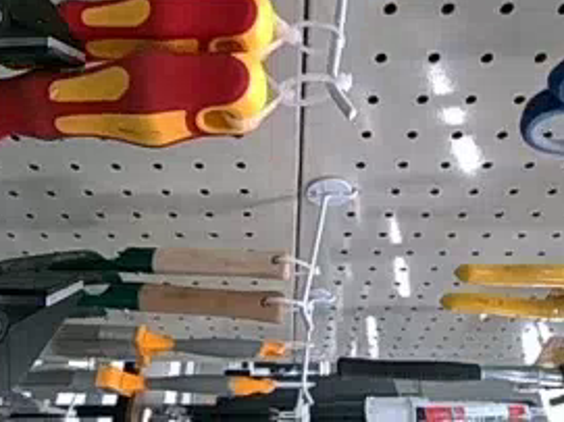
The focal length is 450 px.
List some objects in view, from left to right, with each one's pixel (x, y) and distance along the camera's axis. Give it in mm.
1. orange and gray handled tool: [111, 379], 377 mm
2. orange and gray handled tool: [138, 346], 435 mm
3. white metal pegboard hook: [325, 192], 329 mm

